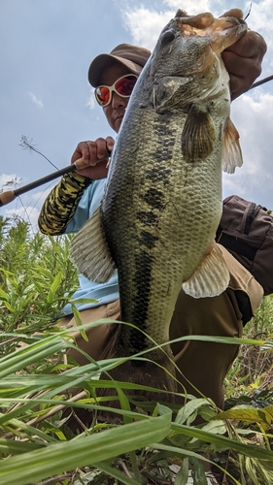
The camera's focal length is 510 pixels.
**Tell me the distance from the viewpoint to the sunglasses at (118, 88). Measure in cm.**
151.4 cm

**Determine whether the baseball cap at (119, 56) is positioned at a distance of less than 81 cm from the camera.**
no

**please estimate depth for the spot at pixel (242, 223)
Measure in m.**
1.224 m

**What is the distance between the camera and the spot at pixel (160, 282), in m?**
0.956 m

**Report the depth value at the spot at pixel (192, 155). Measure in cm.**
97.0 cm

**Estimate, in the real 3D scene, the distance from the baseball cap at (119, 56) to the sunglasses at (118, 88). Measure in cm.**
16.4 cm

